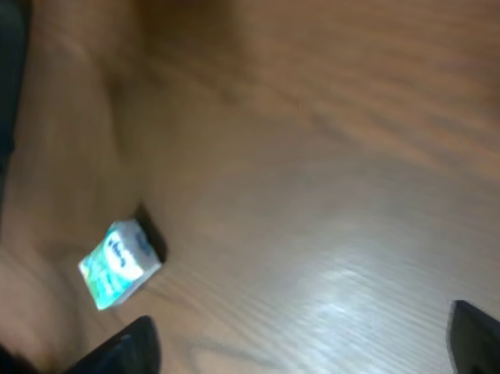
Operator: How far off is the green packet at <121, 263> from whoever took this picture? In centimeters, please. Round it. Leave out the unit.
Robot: 32
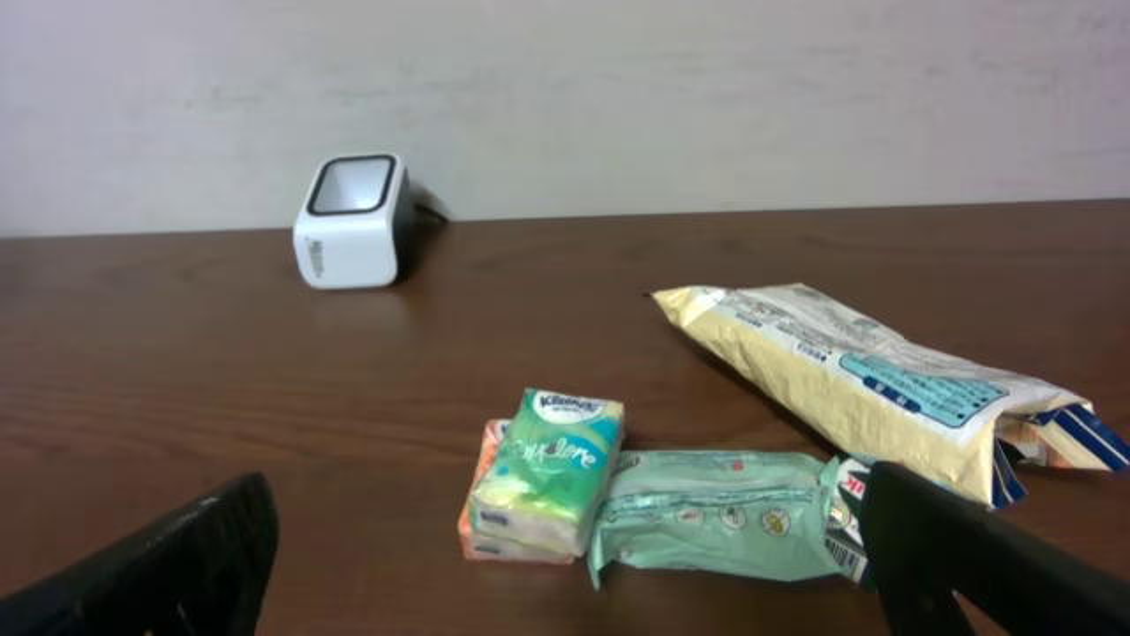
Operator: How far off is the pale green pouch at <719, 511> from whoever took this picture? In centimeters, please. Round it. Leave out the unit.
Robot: 25
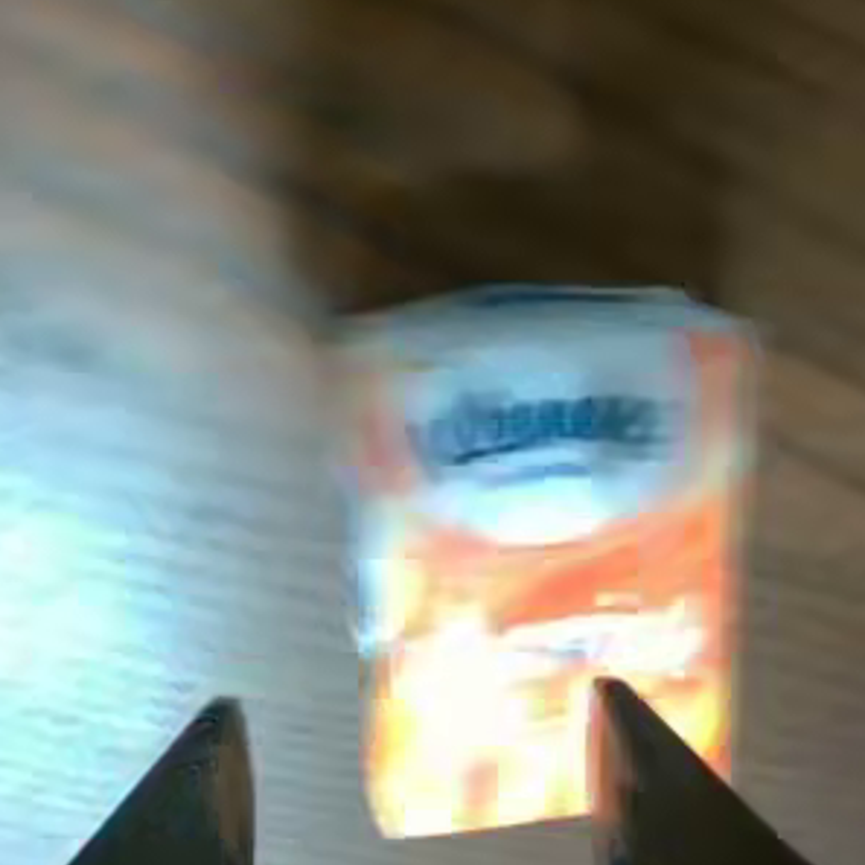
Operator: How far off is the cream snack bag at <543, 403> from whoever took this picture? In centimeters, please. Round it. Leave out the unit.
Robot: 11
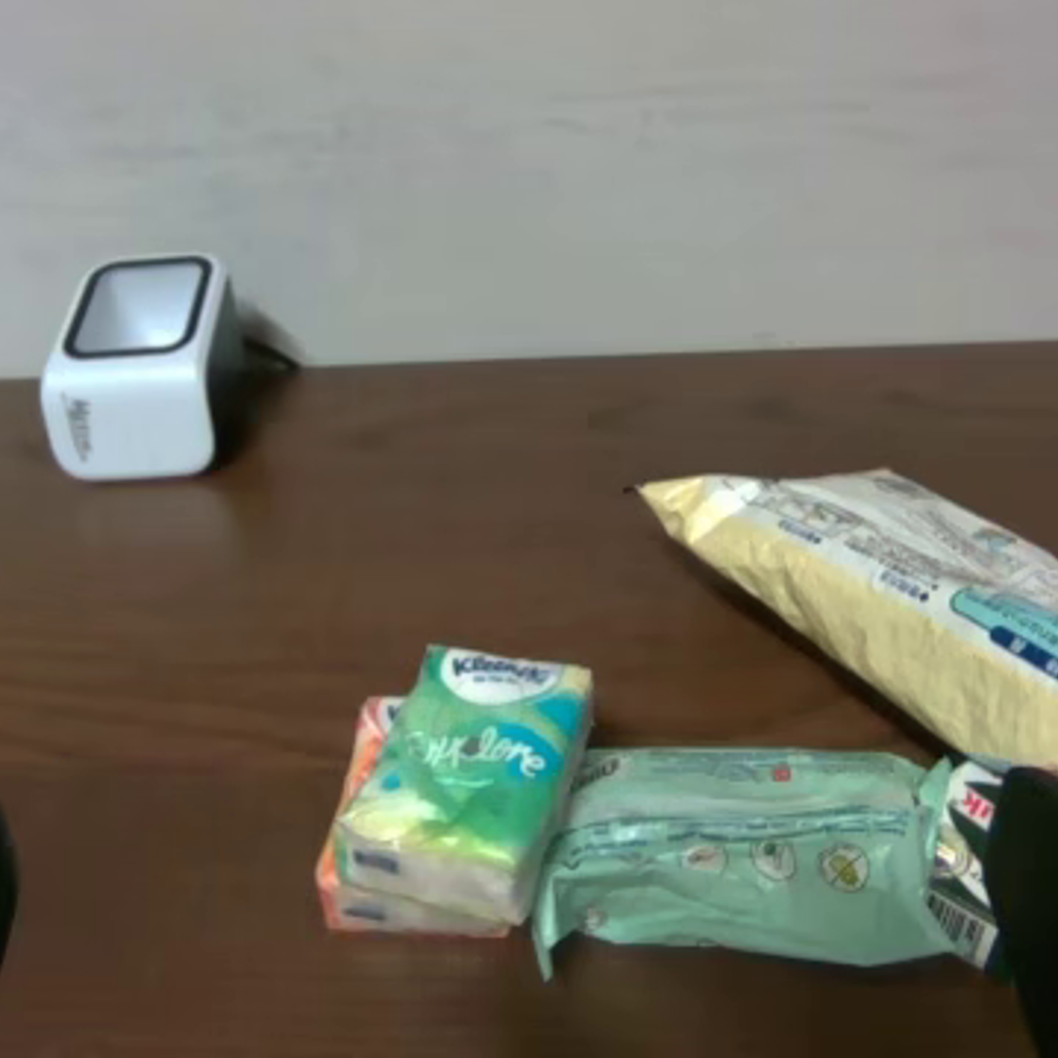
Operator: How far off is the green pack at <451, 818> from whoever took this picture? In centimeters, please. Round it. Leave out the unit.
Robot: 24
